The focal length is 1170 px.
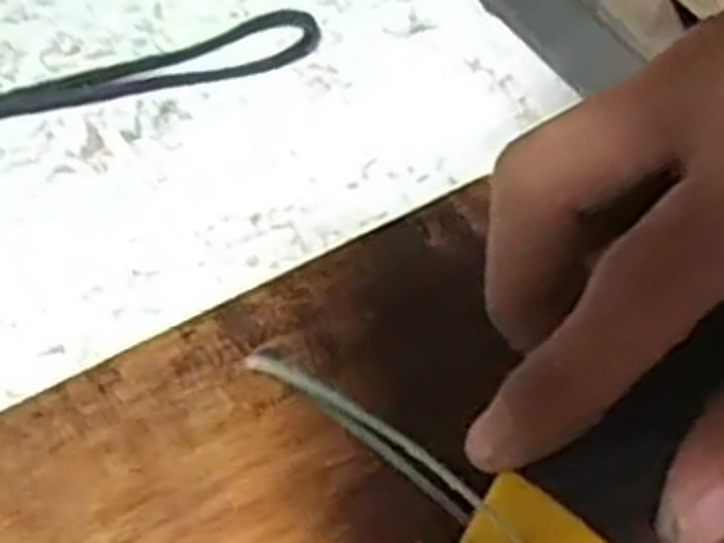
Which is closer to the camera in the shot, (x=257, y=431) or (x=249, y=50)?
(x=257, y=431)

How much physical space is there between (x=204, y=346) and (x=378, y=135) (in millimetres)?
87

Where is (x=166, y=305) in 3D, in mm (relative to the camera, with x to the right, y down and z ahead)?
(-46, 8, 273)

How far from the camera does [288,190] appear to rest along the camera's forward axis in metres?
0.303

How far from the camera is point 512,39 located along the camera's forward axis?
13.90 inches

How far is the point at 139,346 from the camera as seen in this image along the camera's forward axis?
26.0cm

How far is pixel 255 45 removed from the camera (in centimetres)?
33.7

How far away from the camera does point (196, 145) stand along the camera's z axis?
12.19 inches

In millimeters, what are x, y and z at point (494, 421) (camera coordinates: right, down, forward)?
(25, 29, 230)

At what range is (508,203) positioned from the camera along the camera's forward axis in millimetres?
244

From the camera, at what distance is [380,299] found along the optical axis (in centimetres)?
28.0

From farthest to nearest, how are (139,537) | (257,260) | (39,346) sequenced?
(257,260) > (39,346) > (139,537)

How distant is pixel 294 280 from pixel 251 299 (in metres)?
0.012

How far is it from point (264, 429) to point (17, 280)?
71mm

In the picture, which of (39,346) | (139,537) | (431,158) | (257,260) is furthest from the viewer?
(431,158)

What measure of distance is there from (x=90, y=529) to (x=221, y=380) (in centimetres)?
4.6

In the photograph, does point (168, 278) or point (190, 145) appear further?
point (190, 145)

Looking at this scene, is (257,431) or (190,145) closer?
(257,431)

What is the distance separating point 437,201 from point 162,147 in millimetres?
73

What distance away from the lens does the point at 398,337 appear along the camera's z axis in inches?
10.78

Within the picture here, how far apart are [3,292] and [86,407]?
0.131ft

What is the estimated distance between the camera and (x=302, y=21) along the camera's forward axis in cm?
34.7

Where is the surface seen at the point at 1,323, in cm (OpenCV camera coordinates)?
(-8.3, 1.2, 26.3)
